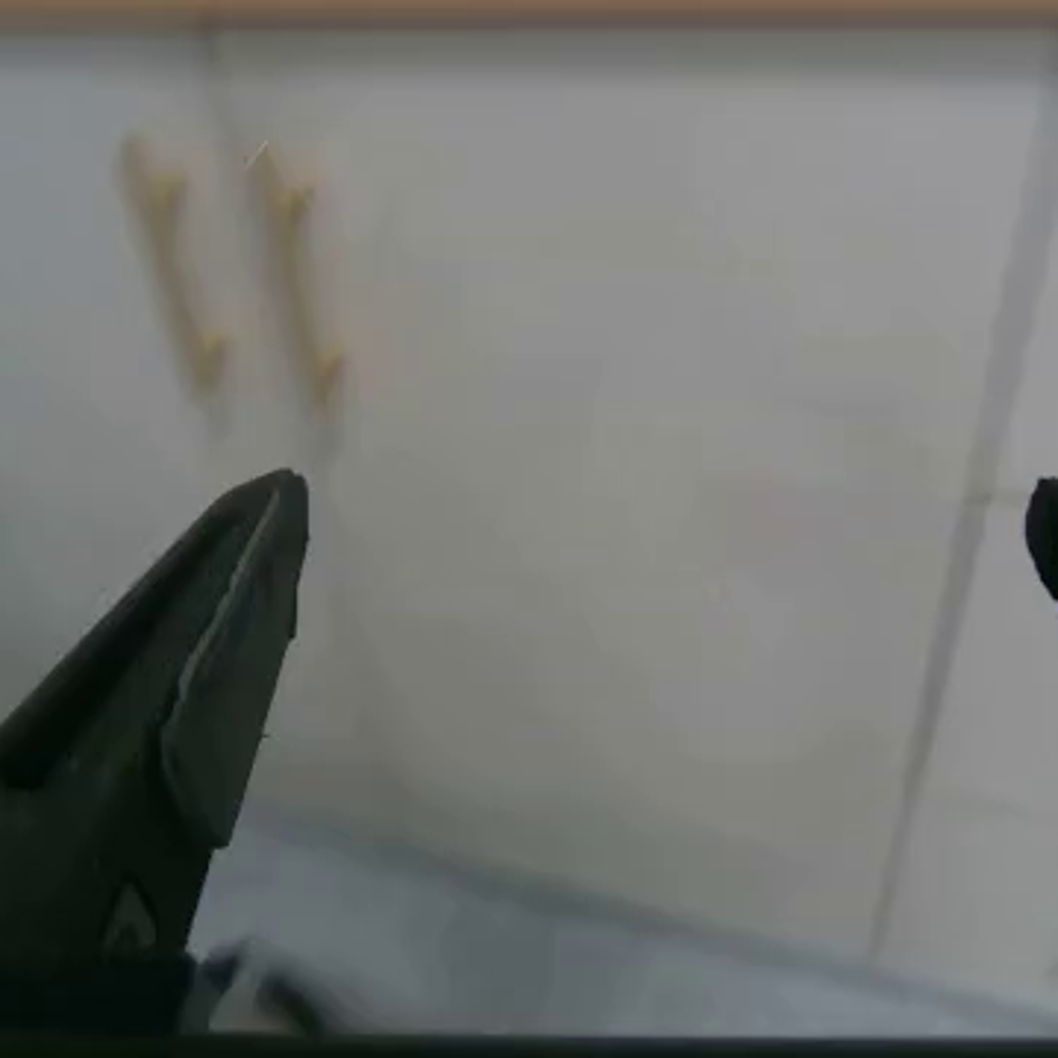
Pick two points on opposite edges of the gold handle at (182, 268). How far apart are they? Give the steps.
True size ~ 14.4 cm
Opposite edges: (139, 135), (216, 373)
Size in pixels = sqrt((216 - 139)**2 + (373 - 135)**2) = 250 px
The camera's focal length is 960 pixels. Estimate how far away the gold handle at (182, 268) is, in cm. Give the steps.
Depth = focal length * true size / size in pixels = 960 * 14.4 / 250 = 55.3 cm
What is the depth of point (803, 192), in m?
0.441
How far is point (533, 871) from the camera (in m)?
0.899
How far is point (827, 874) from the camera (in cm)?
75.9
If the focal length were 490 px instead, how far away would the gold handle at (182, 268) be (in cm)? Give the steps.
Depth = focal length * true size / size in pixels = 490 * 14.4 / 250 = 28.2 cm
